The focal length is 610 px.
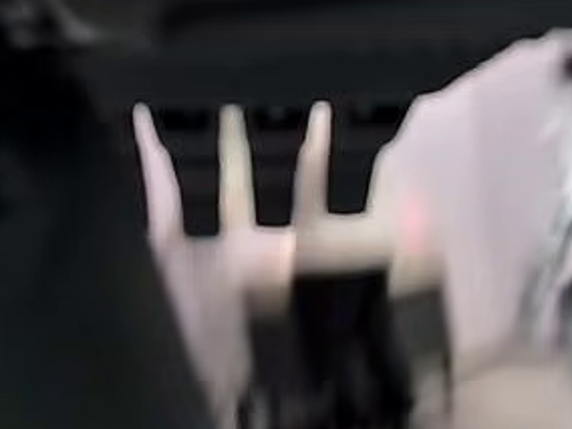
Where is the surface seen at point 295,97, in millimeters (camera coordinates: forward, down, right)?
(75, -14, 1)

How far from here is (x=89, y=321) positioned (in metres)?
0.07

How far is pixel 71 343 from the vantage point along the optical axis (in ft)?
0.23

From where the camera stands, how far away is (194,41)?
6.1cm

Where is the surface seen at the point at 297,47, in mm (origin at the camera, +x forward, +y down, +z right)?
(64, -17, 1)

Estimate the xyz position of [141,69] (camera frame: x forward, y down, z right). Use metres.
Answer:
(0.068, -0.016, -0.016)

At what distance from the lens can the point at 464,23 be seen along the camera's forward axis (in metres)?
0.06

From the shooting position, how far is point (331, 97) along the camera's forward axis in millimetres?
75

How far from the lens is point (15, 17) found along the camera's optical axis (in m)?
0.06

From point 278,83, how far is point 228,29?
13 millimetres

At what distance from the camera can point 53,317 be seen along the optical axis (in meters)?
0.07

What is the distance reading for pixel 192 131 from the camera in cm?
10.8

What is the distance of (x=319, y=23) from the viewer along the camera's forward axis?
0.06 meters
